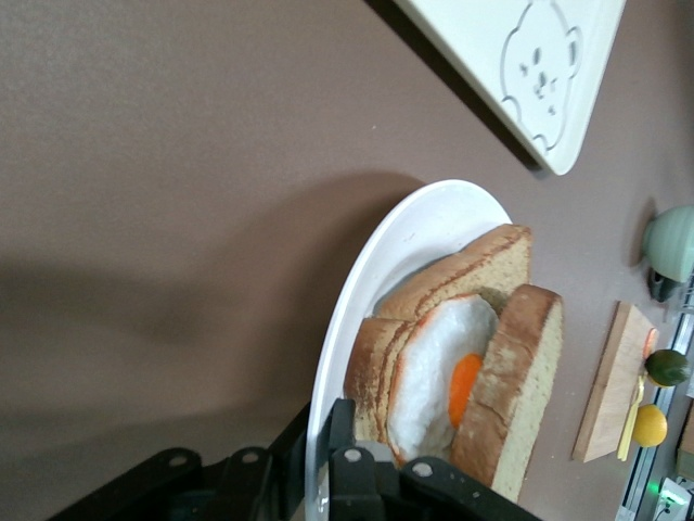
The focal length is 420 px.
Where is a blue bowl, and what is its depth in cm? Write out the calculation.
Position in the image: (668, 236)
Edge pixels: (667, 210), (667, 277)
Size in the image = 277 - 210 = 67 px
Real size: about 9.9 cm
Distance = focal length * real size / size in the image = 420 * 9.9 / 67 = 62.1 cm
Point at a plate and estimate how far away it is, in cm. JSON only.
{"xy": [447, 214], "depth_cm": 19.4}
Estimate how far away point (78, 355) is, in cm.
12.3
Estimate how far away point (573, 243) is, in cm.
40.5
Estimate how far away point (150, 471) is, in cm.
11.0
